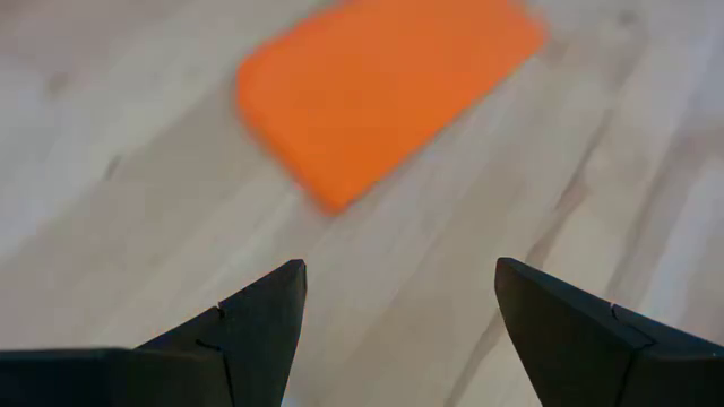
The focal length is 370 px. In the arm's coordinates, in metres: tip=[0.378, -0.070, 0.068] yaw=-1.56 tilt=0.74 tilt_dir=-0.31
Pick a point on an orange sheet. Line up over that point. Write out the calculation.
Orange sheet: pixel (358, 84)
Spot straight below the gripper: (346, 295)
Error right in the image: about 0.003 m
Error up in the image: about 0.115 m
Image right, in the arm's axes = (cos(yaw), sin(yaw)) = (cos(-1.56), sin(-1.56)) = (0.011, -1.000)
Image up, in the arm's axes = (-sin(yaw), cos(yaw)) = (1.000, 0.011)
Move = error right * image right + error up * image up = 0.003 * (0.011, -1.000) + 0.115 * (1.000, 0.011) = (0.115, -0.002) m
New position = tip + move = (0.378, -0.070) + (0.115, -0.002) = (0.493, -0.072) m
Length of the move = sqrt(0.115^2 + (-0.002)^2) = 0.115 m
Lined up before moving (within 0.02 m)? 0.115 >= 0.02, so no
